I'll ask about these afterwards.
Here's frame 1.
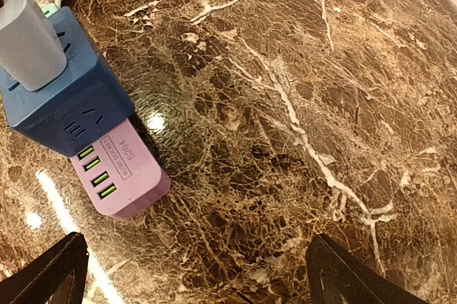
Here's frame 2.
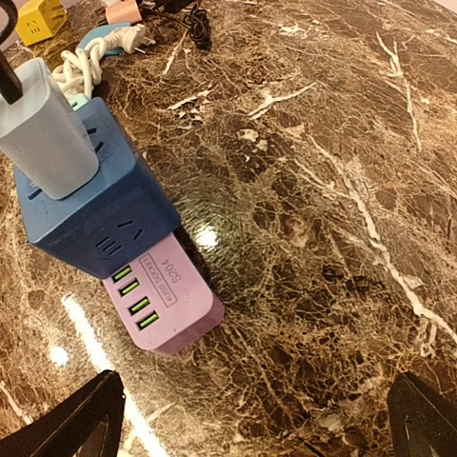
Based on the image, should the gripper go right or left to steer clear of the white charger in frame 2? right
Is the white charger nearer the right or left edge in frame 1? left
